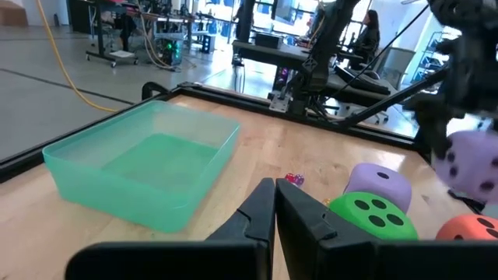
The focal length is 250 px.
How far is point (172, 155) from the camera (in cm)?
45.7
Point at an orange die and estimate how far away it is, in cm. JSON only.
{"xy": [469, 226], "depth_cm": 29.3}
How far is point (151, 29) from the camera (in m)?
3.939
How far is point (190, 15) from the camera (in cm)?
436.4
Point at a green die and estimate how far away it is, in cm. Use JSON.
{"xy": [367, 210], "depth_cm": 27.8}
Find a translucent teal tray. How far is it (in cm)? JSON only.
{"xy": [135, 168], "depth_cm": 40.0}
